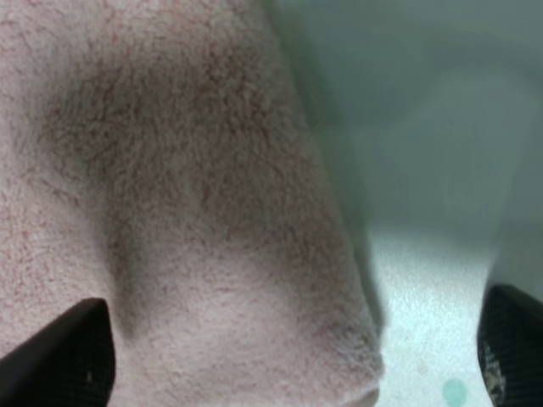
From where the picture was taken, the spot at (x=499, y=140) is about ten centimetres away.
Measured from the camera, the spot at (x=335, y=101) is eleven centimetres away.
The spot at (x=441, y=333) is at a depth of twelve centimetres.
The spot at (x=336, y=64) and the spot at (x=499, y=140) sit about four centimetres from each other.
